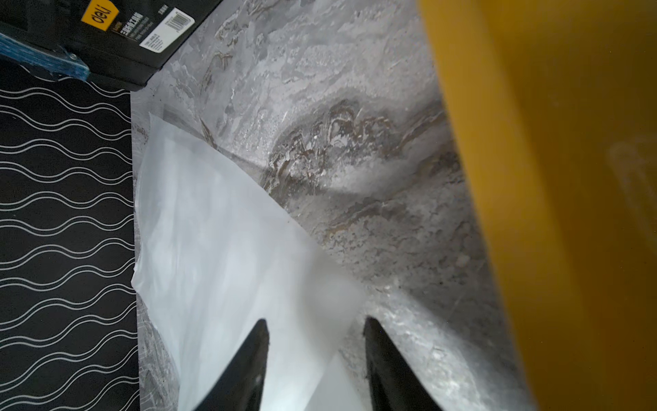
how far is the yellow tray near (551, 178) in front of gripper along the direction its pointing
Answer in mm. Leave out the unit.
=> 9
For alignment with the yellow tray near (551, 178), how should the TCP move sideways and vertically in the tool frame? Answer in mm. Leave out the unit. Count right and up as positive.
=> [77, 60]
